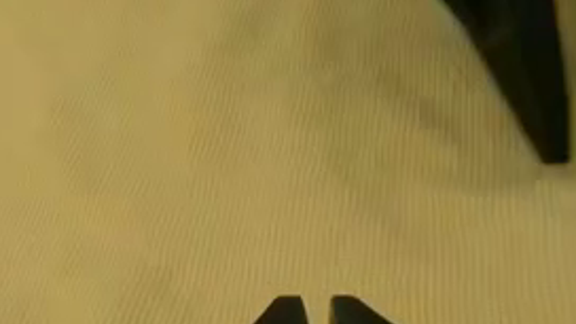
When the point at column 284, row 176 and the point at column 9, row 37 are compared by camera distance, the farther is the point at column 9, row 37.
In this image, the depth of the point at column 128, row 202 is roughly 21.9 cm.
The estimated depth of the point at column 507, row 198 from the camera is 19.4 cm.
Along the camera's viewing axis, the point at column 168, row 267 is 20.1 cm out.
